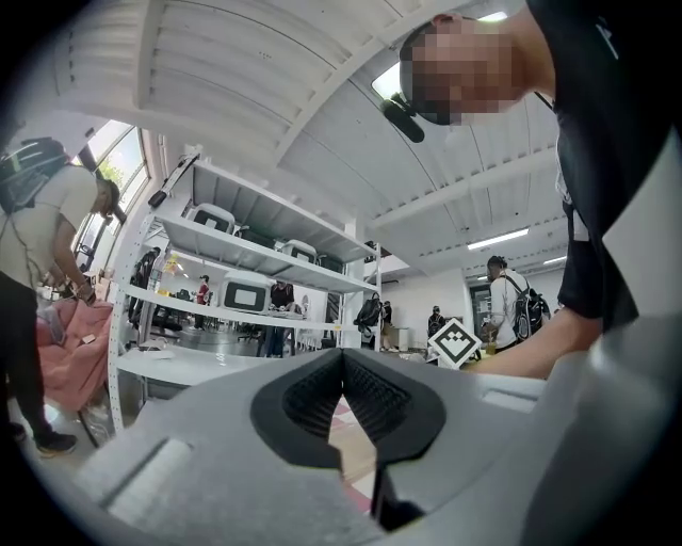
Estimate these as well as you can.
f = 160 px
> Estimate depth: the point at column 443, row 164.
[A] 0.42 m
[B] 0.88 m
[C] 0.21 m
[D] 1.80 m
D
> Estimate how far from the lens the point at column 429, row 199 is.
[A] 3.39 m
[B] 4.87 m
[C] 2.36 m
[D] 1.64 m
C
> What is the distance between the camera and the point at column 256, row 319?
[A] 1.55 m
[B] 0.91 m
B
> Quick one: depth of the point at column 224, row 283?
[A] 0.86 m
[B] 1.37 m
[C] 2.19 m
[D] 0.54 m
A
